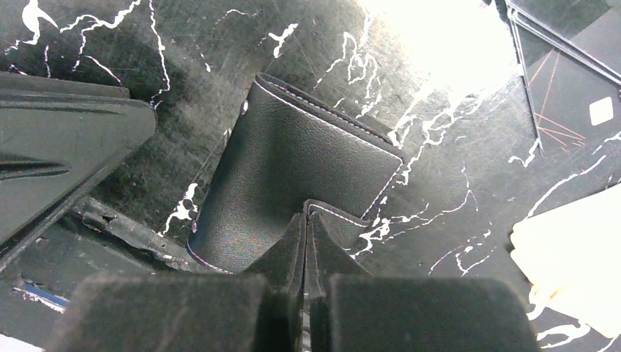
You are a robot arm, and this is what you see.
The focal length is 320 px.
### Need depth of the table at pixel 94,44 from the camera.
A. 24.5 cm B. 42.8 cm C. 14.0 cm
C

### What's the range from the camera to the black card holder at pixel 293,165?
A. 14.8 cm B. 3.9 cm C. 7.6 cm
A

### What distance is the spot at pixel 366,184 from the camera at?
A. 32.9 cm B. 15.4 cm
B

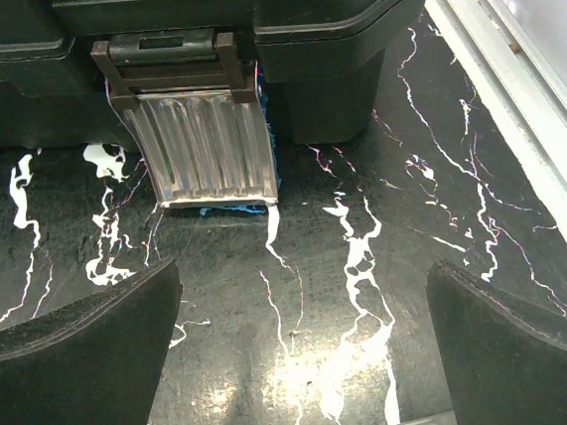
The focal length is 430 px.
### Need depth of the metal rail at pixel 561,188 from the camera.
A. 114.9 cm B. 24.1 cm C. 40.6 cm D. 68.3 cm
B

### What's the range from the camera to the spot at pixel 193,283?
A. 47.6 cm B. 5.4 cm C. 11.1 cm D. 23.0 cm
D

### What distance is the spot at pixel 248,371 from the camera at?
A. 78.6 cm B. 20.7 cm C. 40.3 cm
B

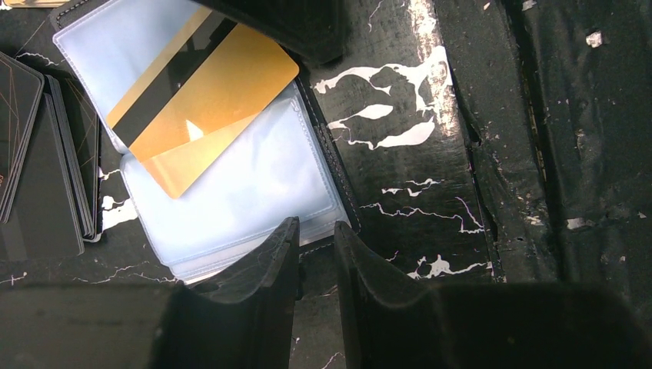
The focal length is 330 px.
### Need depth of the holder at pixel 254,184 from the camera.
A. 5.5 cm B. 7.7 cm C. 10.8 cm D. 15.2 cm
D

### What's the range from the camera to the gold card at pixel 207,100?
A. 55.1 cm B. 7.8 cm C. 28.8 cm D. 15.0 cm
D

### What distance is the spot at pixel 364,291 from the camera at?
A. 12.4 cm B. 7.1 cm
B

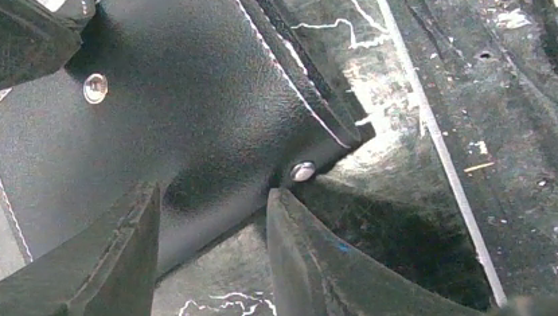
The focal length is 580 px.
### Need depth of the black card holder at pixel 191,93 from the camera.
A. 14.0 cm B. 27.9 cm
A

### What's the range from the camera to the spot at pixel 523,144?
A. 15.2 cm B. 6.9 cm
A

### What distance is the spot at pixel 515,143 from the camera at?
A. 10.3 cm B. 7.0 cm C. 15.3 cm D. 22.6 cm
C

